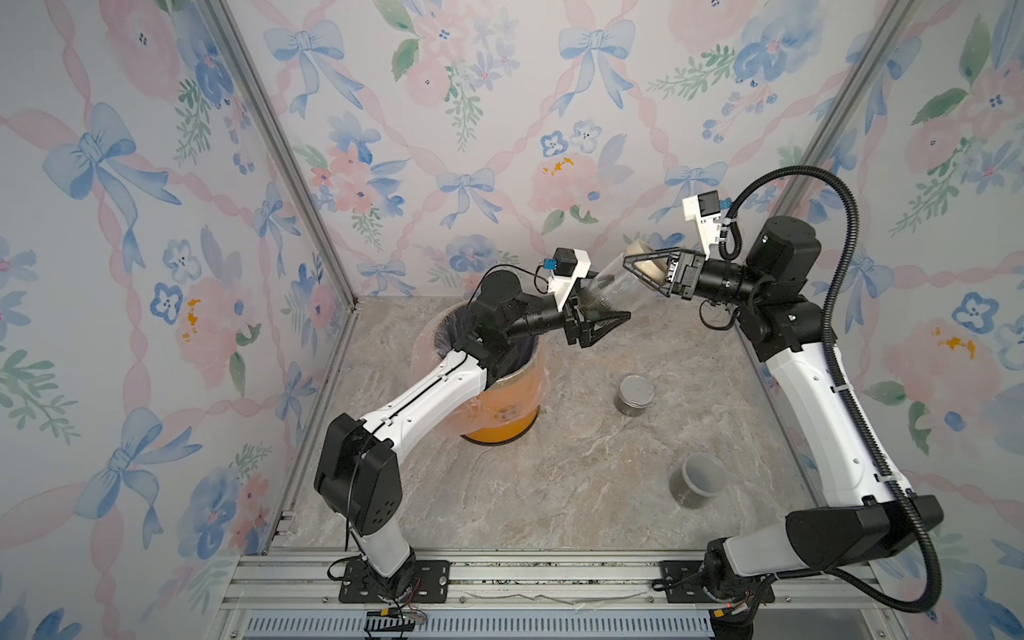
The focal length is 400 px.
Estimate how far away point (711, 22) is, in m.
0.74
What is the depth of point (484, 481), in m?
0.88
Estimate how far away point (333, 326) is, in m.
1.18
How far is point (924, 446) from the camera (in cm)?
66.7
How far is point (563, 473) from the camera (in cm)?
89.2
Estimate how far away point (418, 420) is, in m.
0.49
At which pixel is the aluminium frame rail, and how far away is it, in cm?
(480, 599), 74.4 cm
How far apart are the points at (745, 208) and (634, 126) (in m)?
0.39
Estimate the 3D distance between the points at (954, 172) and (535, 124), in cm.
73.0
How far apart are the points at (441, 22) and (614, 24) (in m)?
0.32
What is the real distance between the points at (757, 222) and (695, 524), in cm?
77.1
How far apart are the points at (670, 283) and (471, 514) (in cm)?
61.7
